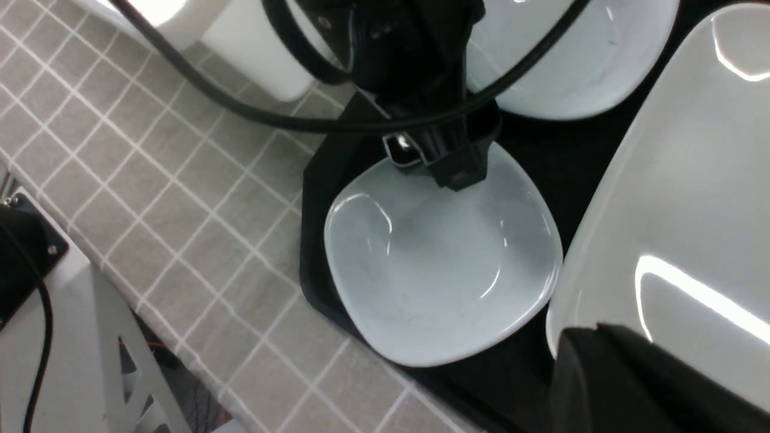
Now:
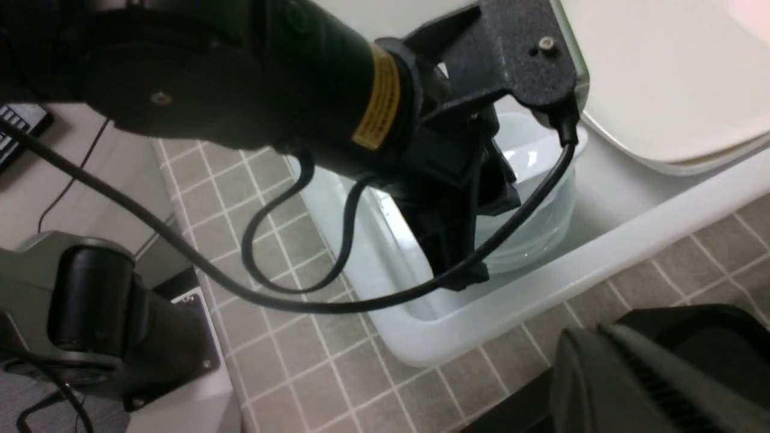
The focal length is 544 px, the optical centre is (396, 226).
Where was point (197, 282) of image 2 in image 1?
[20, 183]
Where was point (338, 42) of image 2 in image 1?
moved
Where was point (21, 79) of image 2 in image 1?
moved
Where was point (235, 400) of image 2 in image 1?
[94, 266]
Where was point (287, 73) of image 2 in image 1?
moved
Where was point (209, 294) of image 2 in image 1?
[31, 185]
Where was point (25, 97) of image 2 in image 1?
moved
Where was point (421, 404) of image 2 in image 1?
[277, 171]
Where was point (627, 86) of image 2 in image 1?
out of view
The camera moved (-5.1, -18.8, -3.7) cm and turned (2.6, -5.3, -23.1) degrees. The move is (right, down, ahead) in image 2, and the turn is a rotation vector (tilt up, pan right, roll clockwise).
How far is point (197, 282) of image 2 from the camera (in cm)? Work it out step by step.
Match in image 1: (20, 183)
Lens distortion: small
Without the rotation = (20, 183) rotated by (-2.6, 5.3, 23.1) degrees = (130, 83)
Disparity in y = 83 − 282 = -199 px
Pixels from centre = 83 − 226 = -143 px
Depth = (focal length × move down − pixels from centre × move ahead) / disparity = (544 × (-18.8) − (-143) × (-3.7)) / (-199) = (-10227.2 − 529.1) / (-199) = -10756.3 / (-199) = 54.1 cm
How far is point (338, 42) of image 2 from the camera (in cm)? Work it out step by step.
Match in image 1: it moved, so can't triangulate
Estimated depth ≈ 22.2 cm
